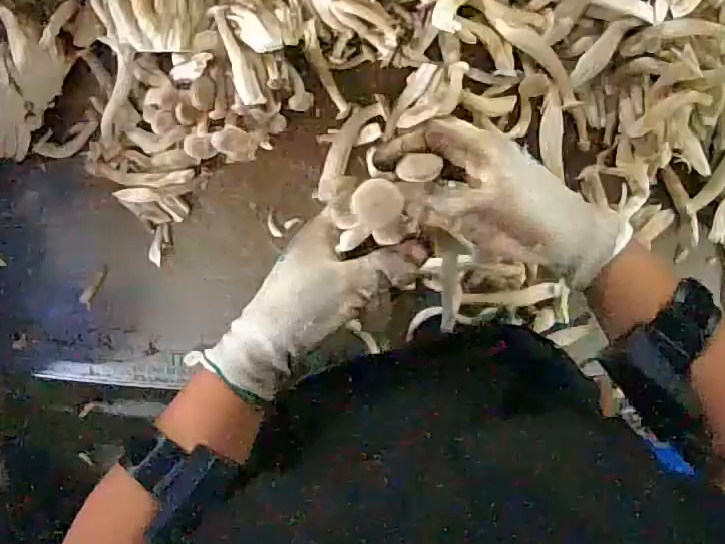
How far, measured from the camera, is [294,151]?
552mm

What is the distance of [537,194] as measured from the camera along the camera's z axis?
0.344 meters

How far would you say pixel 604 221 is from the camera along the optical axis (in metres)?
0.344

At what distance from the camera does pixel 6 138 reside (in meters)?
0.513

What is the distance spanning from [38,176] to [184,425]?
34.2 centimetres

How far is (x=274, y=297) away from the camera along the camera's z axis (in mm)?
384

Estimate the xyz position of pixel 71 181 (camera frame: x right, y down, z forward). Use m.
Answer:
(-0.286, -0.082, 0.555)

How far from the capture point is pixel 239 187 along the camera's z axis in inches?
21.93

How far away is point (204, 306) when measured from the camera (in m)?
0.570

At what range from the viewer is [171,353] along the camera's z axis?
578 mm

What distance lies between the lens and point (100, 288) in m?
0.574

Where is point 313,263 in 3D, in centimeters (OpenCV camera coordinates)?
(-3.1, -0.5, 39.0)

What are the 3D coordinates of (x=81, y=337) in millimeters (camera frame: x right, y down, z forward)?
(-282, 74, 580)
